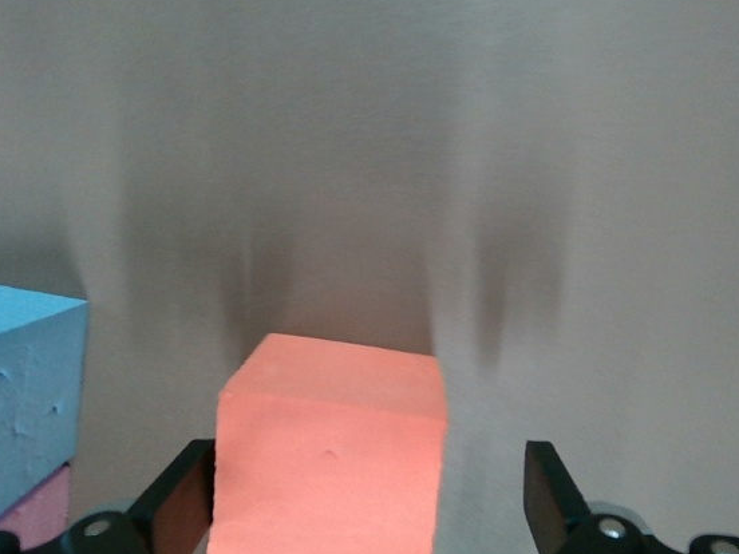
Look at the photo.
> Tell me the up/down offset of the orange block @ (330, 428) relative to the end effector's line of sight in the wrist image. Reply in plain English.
That's 2.6 centimetres up, gripper frame.
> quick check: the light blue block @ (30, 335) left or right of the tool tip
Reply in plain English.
Confirmed: left.
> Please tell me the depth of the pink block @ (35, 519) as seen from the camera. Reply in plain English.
Maybe 18.1 centimetres.
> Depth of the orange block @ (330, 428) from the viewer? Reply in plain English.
Looks like 13.2 centimetres.
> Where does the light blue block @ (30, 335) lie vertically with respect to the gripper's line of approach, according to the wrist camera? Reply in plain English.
A correction of 4.4 centimetres up.
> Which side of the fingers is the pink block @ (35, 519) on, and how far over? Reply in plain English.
11.9 centimetres to the left, more or less.
